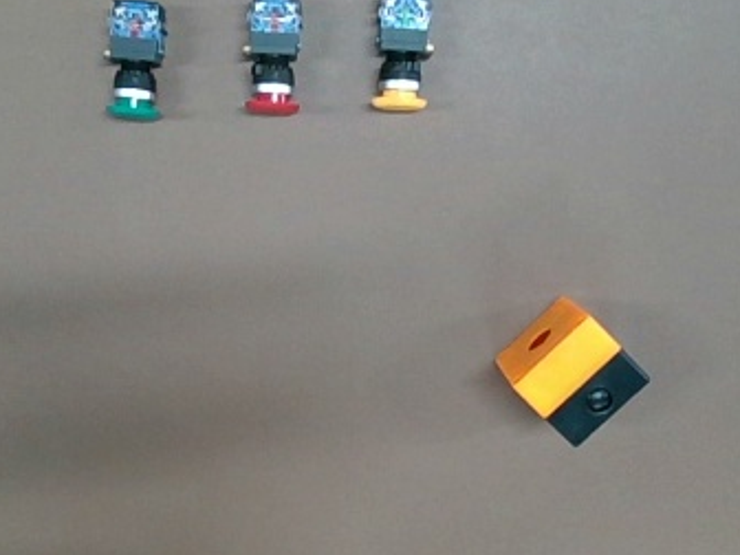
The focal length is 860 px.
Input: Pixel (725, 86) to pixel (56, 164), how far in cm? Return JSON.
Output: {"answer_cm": 49.0}
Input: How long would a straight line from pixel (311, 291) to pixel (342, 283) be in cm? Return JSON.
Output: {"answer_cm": 2.4}
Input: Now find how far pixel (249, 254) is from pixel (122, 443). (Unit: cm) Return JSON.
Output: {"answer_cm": 18.4}
